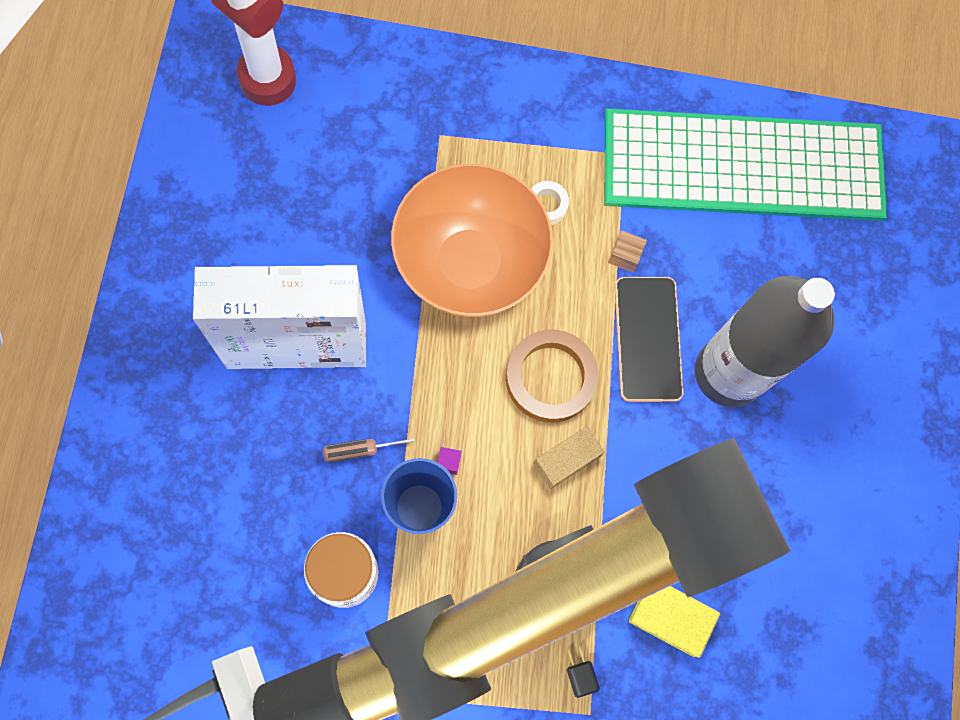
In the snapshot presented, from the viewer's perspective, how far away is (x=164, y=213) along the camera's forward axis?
4.489 feet

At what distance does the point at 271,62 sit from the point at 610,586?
0.833 m

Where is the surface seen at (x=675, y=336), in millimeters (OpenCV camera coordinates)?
(238, -29, 1352)

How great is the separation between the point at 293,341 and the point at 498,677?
0.440m

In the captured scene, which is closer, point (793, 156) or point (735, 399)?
point (735, 399)

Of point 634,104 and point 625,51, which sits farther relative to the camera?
point 625,51

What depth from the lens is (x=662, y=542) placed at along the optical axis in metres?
0.765

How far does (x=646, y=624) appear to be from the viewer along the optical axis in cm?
124.3

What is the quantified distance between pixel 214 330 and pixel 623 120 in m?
0.590

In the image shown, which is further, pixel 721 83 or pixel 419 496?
pixel 721 83

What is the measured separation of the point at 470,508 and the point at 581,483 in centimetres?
13.4

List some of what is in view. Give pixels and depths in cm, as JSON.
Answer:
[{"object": "keyboard", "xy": [744, 165], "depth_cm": 140.5}, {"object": "screwdriver", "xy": [354, 449], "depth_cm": 128.5}]

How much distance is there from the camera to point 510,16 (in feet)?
7.727

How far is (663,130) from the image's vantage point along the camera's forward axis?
1.412 meters

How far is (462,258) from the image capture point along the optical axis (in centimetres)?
136.8

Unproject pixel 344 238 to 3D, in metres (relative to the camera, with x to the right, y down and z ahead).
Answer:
(-0.167, -0.150, 1.372)

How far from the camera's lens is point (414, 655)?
0.893m

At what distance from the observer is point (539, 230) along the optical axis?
1335 mm
